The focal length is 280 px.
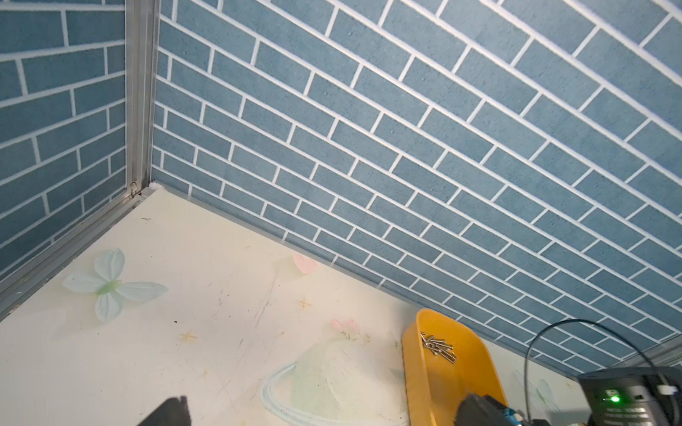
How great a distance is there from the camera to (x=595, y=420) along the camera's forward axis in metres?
0.230

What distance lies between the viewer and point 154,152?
1.731 ft

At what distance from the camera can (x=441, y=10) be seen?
398mm

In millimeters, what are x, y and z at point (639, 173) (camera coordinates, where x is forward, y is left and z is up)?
(492, -471, 56)

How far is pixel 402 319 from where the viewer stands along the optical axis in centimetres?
58.7

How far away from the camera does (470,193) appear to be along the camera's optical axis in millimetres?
522

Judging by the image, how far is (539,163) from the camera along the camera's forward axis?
1.610 ft

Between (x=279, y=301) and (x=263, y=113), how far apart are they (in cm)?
29.8

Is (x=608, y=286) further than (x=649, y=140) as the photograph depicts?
Yes

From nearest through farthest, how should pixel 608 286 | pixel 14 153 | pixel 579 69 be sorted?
1. pixel 14 153
2. pixel 579 69
3. pixel 608 286

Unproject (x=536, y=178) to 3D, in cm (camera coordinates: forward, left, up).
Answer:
(50.4, -32.4, 5.1)

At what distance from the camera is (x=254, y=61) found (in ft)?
1.451

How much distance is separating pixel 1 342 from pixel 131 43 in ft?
1.290

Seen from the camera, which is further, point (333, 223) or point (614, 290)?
point (614, 290)

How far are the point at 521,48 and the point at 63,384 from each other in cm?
66.4

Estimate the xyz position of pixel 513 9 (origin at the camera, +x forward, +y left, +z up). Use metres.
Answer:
(0.393, -0.212, 0.235)

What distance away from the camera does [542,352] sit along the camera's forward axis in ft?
2.378

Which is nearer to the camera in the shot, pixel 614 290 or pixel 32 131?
pixel 32 131

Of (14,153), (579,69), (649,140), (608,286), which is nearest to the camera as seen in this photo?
(14,153)

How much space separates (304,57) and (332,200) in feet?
0.745

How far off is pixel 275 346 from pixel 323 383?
0.292ft

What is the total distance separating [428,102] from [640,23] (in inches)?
9.77

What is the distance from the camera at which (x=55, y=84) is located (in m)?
0.334
